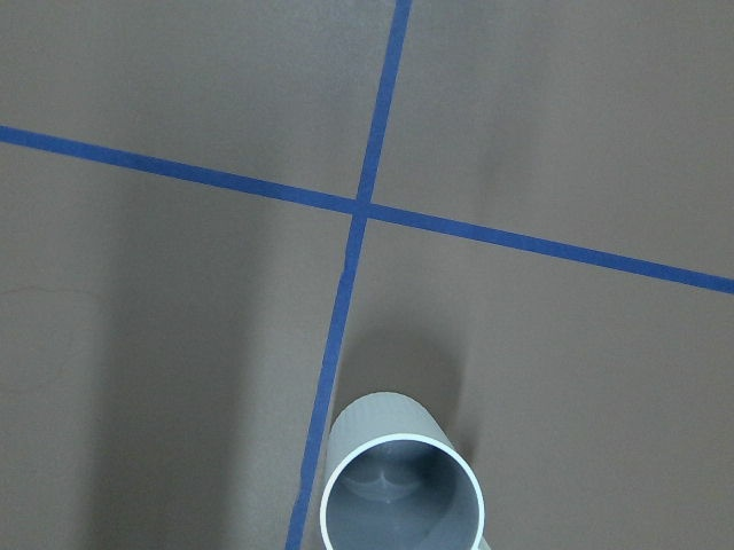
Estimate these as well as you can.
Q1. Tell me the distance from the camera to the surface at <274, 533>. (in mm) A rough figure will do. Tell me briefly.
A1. Roughly 355 mm from the viewpoint.

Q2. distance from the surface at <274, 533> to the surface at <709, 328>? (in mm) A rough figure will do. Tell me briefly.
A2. They're about 333 mm apart.

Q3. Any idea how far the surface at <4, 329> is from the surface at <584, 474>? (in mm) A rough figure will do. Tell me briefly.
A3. 399 mm or so.

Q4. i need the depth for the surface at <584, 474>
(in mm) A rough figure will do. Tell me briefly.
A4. Roughly 370 mm from the viewpoint.

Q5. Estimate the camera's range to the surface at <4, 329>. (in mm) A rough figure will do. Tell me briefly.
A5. The camera is 338 mm from the surface at <4, 329>.

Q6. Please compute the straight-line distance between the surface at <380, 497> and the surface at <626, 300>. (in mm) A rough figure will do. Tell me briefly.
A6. roughly 215 mm

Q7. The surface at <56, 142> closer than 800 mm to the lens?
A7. yes

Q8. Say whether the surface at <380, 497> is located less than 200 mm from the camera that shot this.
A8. no

